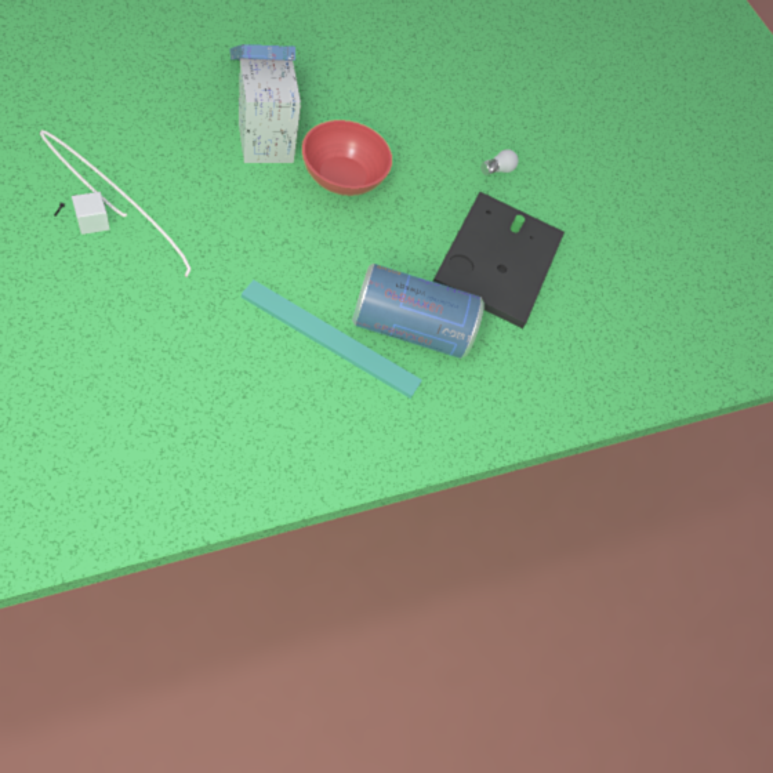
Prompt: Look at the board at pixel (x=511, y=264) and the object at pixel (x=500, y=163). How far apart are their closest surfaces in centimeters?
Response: 3 centimetres.

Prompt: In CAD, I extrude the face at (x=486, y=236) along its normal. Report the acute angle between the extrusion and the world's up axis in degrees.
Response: 0 deg.

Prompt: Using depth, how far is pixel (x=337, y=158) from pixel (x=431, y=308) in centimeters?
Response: 26 centimetres.

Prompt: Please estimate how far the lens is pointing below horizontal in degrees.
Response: 60 deg.

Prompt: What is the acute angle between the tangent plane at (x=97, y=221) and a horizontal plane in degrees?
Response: 89 deg.

